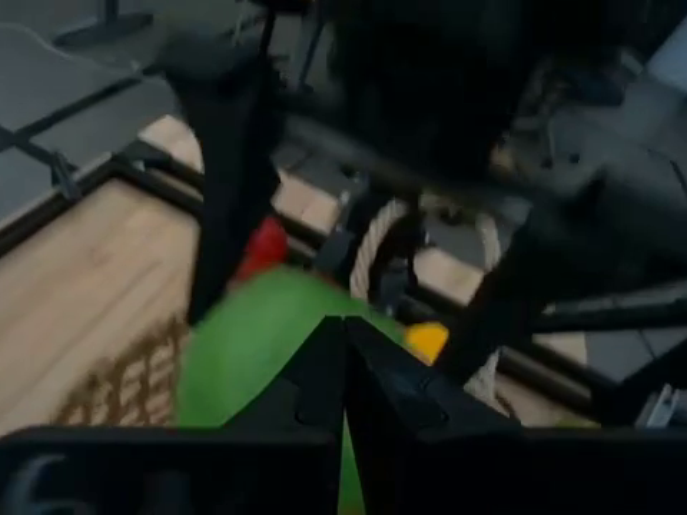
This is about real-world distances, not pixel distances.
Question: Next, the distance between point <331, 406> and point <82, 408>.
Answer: 44.6 cm

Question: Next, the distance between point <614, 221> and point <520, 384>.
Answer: 55.9 cm

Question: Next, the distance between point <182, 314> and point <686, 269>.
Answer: 49.2 cm

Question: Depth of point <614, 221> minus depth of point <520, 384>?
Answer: -50.4 cm

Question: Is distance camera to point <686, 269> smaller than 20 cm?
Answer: Yes

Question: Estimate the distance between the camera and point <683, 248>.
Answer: 14.1 cm

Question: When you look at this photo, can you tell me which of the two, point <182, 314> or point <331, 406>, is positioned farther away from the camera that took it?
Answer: Point <182, 314>

